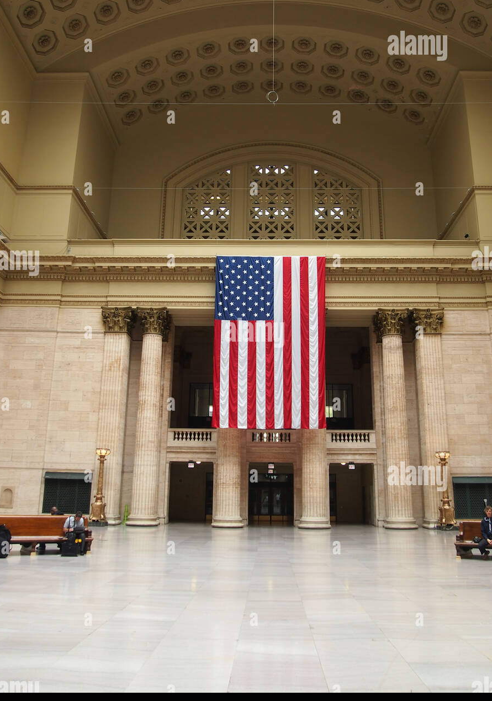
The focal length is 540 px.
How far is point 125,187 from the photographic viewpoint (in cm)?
2641

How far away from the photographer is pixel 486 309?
20752 millimetres

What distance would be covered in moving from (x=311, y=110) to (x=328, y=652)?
26.5 metres

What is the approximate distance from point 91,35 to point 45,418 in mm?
15599

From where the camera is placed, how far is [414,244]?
850 inches

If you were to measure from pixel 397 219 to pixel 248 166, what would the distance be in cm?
761

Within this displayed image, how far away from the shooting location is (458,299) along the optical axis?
20900 mm

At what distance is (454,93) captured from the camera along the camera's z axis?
76.3 feet

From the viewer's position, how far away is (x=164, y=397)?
21.7m

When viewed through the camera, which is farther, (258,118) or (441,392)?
(258,118)

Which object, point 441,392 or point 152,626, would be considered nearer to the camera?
point 152,626

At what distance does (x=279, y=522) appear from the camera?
25.0 metres

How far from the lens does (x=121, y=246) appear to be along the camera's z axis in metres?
21.8

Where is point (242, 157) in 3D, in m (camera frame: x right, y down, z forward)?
(-0.18, -9.33, 26.29)

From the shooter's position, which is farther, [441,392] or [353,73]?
[353,73]

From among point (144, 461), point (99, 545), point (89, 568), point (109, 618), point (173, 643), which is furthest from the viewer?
point (144, 461)

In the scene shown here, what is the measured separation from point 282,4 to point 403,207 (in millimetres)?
10018

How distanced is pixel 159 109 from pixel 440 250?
587 inches

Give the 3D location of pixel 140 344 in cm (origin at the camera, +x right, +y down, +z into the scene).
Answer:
(-436, -24, 2242)

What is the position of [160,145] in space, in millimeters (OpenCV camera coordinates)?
(-4178, -10084, 26824)

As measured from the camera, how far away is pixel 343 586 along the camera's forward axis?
8172 millimetres

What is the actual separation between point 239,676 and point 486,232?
67.2 feet

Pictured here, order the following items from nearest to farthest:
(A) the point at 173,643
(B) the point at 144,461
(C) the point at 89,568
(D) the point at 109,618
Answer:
(A) the point at 173,643
(D) the point at 109,618
(C) the point at 89,568
(B) the point at 144,461
